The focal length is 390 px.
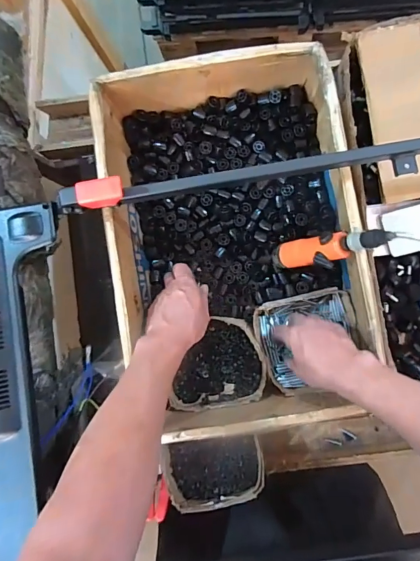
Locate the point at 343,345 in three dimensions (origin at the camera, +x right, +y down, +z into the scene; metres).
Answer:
(0.177, 0.081, 0.502)

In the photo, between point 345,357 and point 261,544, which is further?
point 261,544

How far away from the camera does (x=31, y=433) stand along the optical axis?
51.1 centimetres

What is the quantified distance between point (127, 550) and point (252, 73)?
644mm

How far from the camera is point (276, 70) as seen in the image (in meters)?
0.612

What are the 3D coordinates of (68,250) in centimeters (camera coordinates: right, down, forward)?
(-27.8, -6.6, 80.4)

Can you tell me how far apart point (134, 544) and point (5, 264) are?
34.0 centimetres

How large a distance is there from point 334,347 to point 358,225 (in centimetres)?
16.5

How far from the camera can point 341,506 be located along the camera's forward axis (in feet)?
2.211

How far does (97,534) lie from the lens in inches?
13.71

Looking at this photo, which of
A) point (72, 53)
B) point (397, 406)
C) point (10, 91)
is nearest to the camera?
point (397, 406)

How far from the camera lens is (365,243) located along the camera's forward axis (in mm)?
477

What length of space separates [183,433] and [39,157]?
0.558m

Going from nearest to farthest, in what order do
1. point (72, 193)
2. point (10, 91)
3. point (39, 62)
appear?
point (72, 193), point (10, 91), point (39, 62)

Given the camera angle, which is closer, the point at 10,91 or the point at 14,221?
the point at 14,221

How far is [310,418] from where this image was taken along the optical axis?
515mm

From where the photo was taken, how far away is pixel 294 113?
0.614 m

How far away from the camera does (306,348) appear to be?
515 mm

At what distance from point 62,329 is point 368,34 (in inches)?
29.10

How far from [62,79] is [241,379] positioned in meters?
0.807

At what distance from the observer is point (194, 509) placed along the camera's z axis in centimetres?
64.6

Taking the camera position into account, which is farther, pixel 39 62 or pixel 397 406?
pixel 39 62

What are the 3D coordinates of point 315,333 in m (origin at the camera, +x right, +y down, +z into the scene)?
(0.148, 0.068, 0.526)
